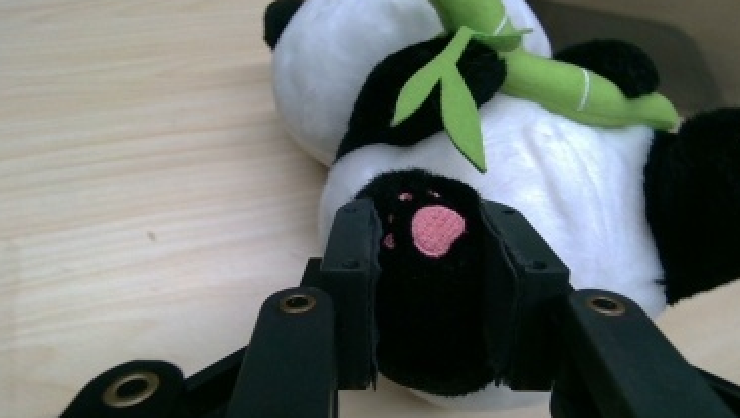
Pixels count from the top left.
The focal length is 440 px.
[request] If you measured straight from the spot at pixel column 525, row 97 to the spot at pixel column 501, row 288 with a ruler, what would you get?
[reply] 3.0 inches.
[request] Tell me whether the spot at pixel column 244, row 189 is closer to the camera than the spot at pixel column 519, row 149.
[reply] No.
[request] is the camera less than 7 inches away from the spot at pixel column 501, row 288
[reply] Yes.
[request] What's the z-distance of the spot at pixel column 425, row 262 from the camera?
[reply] 3.7 inches.
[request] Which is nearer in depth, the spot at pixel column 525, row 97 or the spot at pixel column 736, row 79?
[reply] The spot at pixel column 525, row 97.
